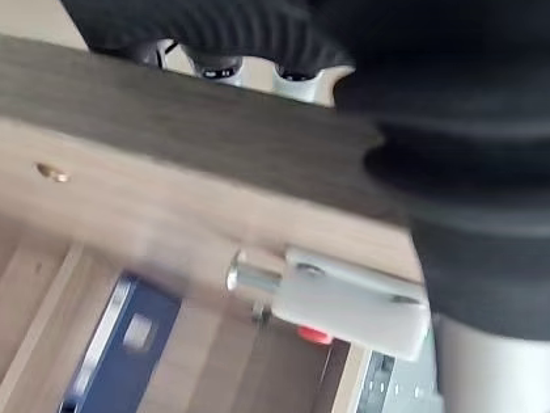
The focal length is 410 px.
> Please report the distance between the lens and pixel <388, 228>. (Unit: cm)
8.3
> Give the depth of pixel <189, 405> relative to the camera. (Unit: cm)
60.9
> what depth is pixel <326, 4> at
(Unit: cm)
6.0
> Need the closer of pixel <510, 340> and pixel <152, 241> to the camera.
pixel <510, 340>
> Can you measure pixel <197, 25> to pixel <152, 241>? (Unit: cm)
12.2
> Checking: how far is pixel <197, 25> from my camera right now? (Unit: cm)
8.2
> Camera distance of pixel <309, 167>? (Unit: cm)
8.8
